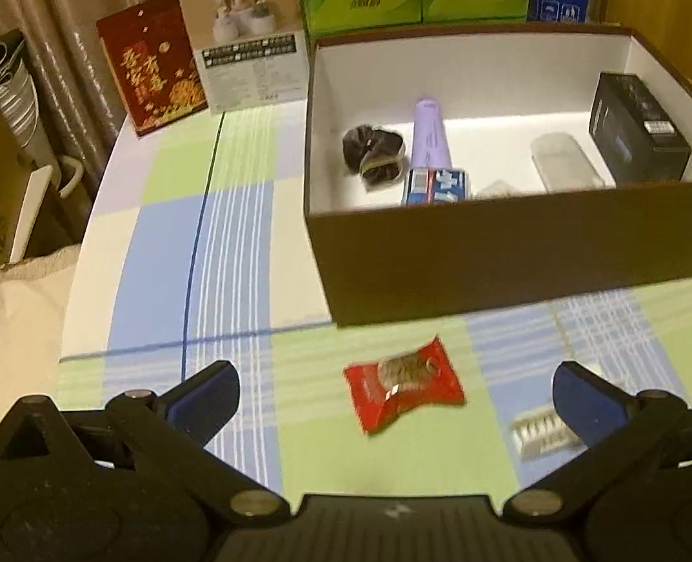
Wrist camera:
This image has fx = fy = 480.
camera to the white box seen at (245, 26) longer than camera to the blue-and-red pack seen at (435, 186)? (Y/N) Y.
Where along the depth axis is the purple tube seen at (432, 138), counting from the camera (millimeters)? Roughly 441 mm.
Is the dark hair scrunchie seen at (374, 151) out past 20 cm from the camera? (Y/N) Y.
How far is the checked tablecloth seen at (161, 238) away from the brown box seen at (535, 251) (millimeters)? Close to 332 mm.
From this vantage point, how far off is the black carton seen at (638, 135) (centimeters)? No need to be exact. Its depth is about 34 cm.
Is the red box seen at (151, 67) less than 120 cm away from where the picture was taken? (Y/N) Y.
